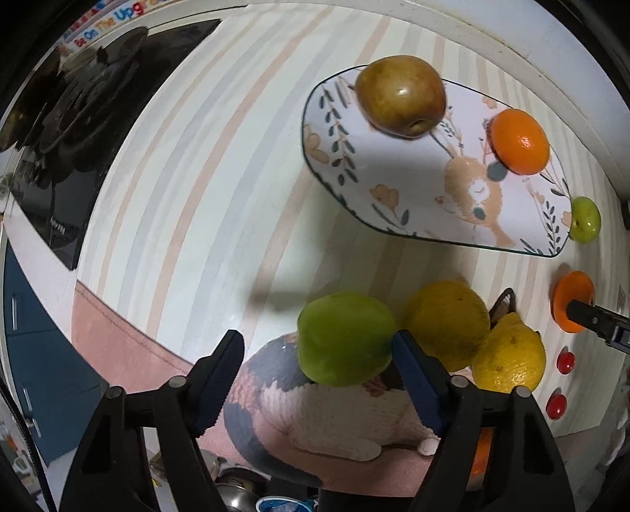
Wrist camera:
larger camera distance the brown apple at (401, 95) or the rabbit-patterned plate at (413, 188): The rabbit-patterned plate.
the green apple at (345, 338) distance from viewpoint: 11 centimetres.
the cat-shaped mat at (335, 418) camera distance: 16 centimetres.
the spot at pixel (236, 386) observed depth: 16 centimetres.
the spot at pixel (326, 421) range from camera: 16 centimetres.
the spot at pixel (156, 195) distance from lens: 18 centimetres.
sensor-to-spot at pixel (251, 275) distance: 17 centimetres.
